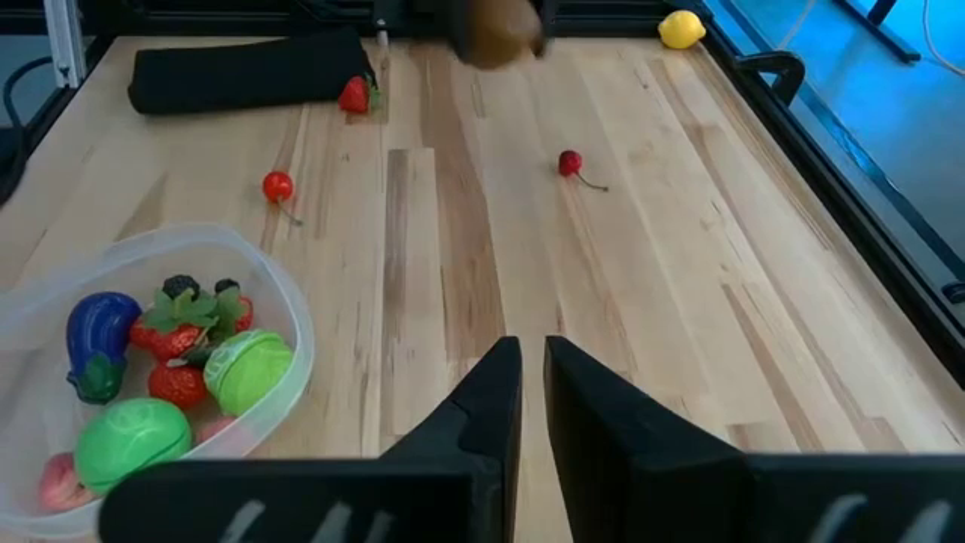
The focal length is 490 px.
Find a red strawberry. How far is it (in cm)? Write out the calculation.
Location: (175, 383)
Edge pixels: (148, 383), (206, 390)
Apparent span = √((206 − 148)² + (390 − 383)²) = 58 px
Actual span ≈ 3.2 cm
Distance = focal length × actual span / apparent span = 490 × 3.2 / 58 = 27.0 cm
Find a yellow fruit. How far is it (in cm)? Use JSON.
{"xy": [682, 29], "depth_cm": 61.7}
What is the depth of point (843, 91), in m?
2.395
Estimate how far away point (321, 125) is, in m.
0.490
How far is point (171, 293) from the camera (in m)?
0.301
